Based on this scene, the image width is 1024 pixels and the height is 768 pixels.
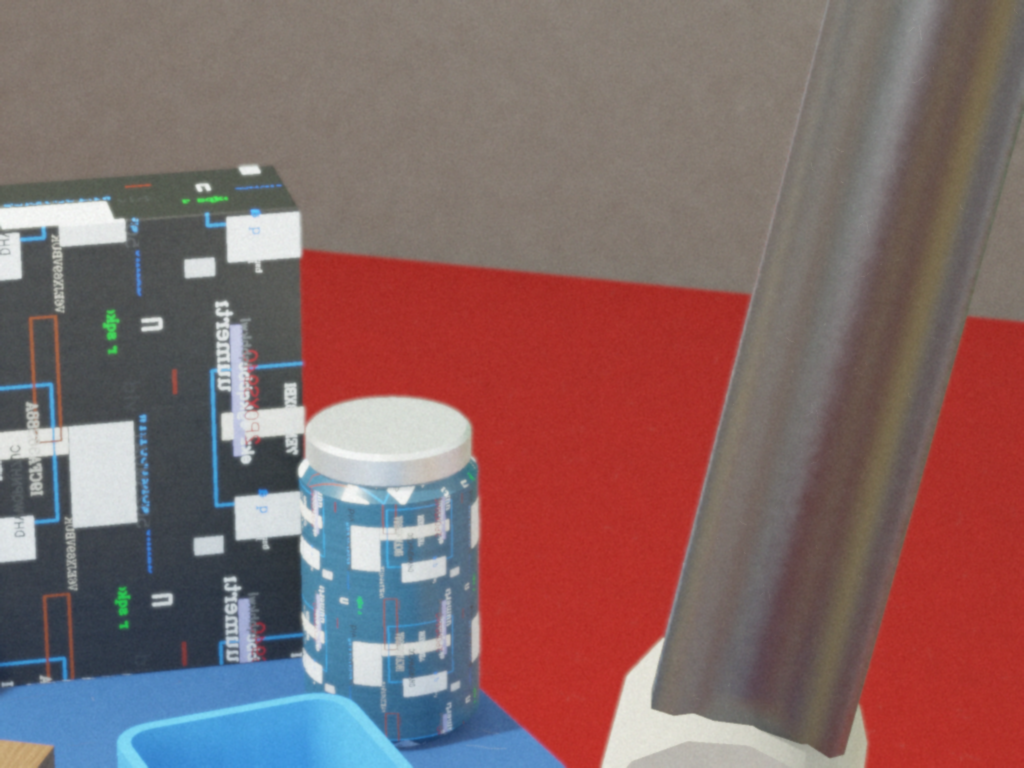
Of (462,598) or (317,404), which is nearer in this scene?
(462,598)

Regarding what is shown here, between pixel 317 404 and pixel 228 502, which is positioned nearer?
pixel 228 502

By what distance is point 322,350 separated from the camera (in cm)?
377.9

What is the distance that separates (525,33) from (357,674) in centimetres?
238.5

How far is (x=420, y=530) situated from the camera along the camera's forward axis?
155.6 centimetres

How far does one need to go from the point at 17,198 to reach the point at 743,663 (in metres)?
0.63

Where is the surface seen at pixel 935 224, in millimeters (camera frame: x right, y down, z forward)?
(116, -44, 1023)

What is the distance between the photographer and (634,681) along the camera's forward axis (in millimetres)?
1147

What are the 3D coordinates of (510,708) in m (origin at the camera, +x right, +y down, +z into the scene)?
(-0.001, 0.261, 3.006)

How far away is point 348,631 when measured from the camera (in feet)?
5.17

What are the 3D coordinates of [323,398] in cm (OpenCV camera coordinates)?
(-18.4, 1.4, 365.3)

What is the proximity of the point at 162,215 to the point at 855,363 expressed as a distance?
0.61 metres

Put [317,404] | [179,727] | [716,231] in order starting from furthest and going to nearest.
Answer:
[716,231] → [317,404] → [179,727]

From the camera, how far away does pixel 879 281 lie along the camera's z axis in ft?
3.37

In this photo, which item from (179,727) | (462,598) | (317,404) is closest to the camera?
(179,727)

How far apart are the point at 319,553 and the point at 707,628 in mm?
511

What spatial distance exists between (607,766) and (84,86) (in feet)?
10.05

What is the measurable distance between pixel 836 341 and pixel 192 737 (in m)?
0.53

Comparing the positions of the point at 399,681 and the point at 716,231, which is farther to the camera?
the point at 716,231

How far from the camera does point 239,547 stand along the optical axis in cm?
165.3

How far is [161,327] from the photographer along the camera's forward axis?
160.9 centimetres

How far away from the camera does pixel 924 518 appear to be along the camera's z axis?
11.059ft

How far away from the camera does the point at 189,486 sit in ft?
5.37
